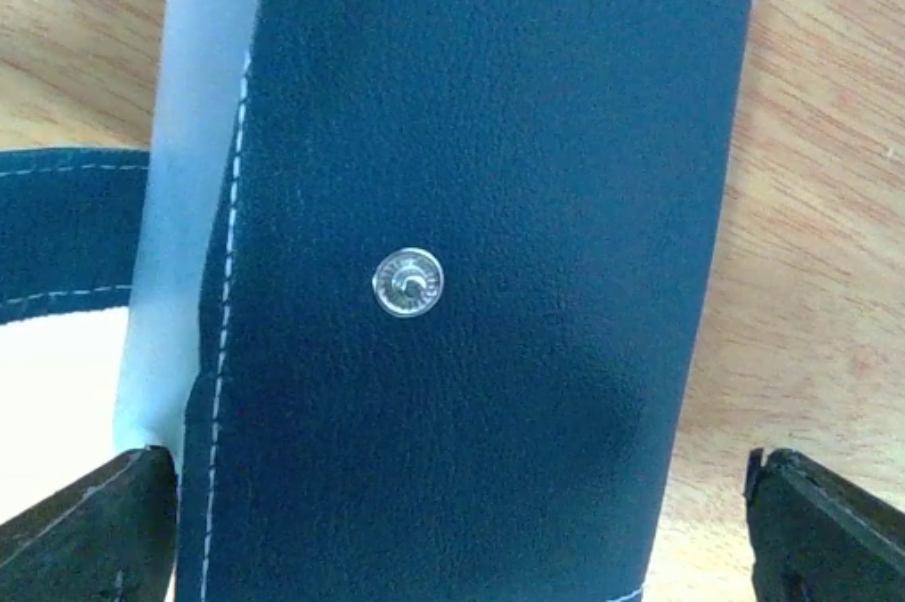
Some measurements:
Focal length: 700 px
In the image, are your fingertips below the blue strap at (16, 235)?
yes
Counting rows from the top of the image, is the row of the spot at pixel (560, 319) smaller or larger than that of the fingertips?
smaller
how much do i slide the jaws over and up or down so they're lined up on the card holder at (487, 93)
right: 0.3 cm; up: 5.0 cm
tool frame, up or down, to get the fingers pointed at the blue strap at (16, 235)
up
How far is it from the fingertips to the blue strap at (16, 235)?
6.7 cm
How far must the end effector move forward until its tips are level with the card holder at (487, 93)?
1.7 cm
